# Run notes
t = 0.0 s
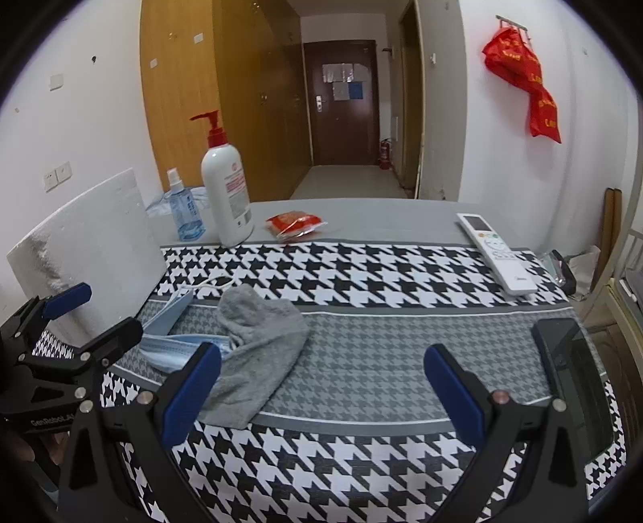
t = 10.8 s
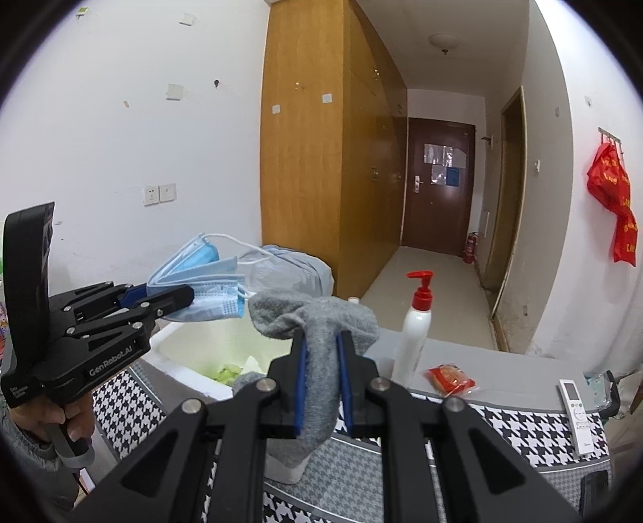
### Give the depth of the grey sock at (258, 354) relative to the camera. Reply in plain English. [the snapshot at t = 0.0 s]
Looks like 175 mm.

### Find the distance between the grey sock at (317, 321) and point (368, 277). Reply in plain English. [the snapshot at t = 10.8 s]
Somewhere around 2207 mm.

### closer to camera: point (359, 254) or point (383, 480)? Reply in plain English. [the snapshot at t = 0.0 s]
Point (383, 480), it seems.

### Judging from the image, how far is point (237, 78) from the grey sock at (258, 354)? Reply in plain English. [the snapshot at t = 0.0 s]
Estimated: 1691 mm.

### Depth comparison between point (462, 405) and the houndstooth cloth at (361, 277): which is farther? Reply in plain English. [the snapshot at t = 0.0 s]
the houndstooth cloth at (361, 277)

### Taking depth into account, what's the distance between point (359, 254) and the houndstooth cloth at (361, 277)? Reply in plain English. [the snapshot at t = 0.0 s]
Estimated: 50 mm.

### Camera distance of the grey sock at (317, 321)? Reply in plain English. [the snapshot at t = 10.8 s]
115 mm, roughly.

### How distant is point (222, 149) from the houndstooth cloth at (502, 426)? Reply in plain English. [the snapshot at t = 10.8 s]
Just about 1587 mm.

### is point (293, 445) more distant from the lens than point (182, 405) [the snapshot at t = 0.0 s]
yes

